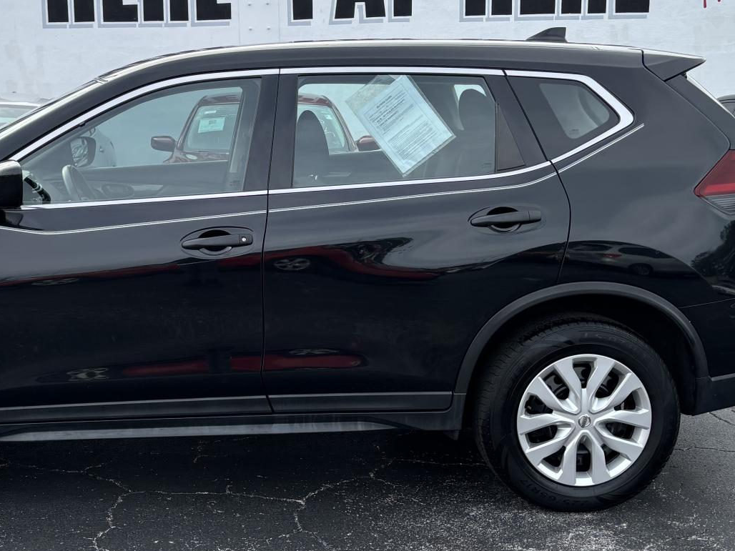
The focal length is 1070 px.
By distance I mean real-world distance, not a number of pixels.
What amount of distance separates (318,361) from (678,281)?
1.36 m

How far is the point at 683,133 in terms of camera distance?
417 cm

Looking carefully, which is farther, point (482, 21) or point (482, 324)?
point (482, 21)

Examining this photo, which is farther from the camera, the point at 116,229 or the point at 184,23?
the point at 184,23

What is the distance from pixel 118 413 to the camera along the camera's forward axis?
3.87m

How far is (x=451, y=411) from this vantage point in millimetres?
4075

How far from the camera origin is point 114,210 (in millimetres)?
3816

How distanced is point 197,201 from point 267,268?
354mm

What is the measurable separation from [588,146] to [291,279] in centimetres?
123

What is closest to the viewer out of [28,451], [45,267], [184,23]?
[45,267]

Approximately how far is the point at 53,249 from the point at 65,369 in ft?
1.46

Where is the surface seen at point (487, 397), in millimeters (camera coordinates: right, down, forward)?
(438, 453, 4052)

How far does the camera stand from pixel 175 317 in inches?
150

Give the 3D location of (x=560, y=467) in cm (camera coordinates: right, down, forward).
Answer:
(71, 72, 412)

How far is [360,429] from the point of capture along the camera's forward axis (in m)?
4.04

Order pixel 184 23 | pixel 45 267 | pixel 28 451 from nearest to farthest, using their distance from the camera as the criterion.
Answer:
pixel 45 267 → pixel 28 451 → pixel 184 23

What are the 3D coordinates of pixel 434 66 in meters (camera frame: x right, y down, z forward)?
(0.25, -0.80, 4.12)

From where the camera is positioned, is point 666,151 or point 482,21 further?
point 482,21

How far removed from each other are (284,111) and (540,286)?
114cm

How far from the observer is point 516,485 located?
4112 mm

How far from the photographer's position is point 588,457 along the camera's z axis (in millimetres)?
4123

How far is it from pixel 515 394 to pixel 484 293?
0.40m

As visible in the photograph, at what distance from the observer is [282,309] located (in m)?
3.86
